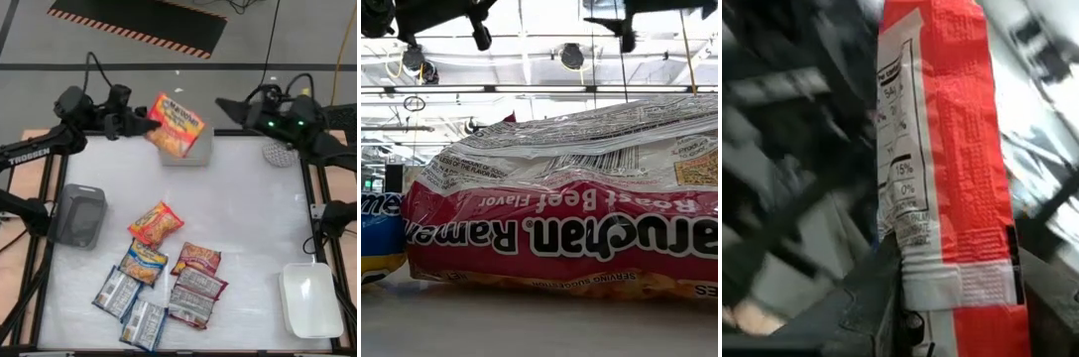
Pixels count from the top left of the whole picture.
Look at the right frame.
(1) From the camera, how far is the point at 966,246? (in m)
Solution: Roughly 0.080 m.
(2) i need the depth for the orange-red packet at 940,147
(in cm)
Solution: Somewhere near 8.6 cm.
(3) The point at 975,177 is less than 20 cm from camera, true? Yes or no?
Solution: yes
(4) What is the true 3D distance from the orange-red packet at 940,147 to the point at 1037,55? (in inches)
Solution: Straight line: 169.5 in.
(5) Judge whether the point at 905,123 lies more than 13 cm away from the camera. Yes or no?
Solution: no
